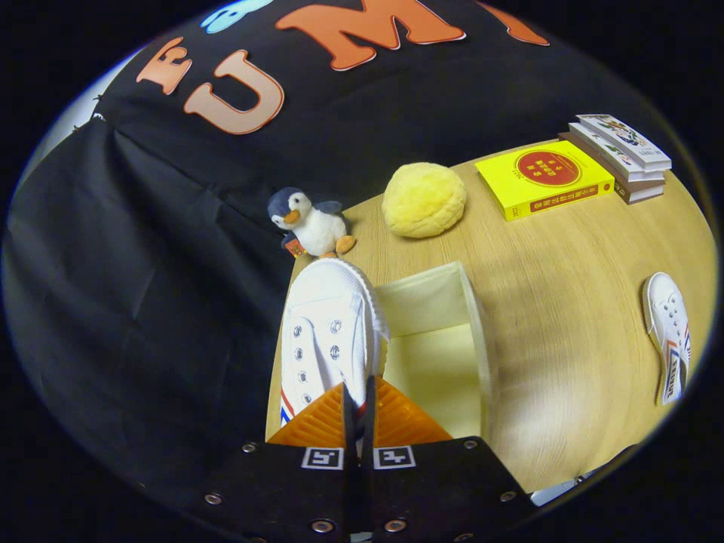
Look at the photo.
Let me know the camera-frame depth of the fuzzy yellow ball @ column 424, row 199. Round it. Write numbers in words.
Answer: Thirty-nine centimetres.
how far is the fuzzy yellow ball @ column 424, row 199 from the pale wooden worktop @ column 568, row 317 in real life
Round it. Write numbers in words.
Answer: Thirty-one centimetres.
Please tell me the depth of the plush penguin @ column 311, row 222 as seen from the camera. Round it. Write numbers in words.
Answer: Fifty-three centimetres.
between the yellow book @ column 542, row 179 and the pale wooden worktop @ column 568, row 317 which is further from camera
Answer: The yellow book.
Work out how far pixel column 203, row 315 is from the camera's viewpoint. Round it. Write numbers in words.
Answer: Seventy centimetres.
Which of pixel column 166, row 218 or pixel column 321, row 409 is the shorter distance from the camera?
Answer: Pixel column 321, row 409.
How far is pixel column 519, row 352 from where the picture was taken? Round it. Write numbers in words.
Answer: Twenty-seven centimetres.
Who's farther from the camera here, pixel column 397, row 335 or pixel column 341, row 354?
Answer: Pixel column 397, row 335.
